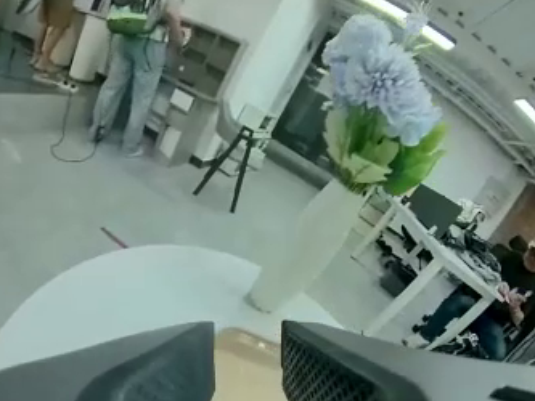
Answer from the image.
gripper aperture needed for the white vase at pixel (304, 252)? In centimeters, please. 6.5 cm
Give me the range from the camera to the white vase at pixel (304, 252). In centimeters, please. 30.0 cm
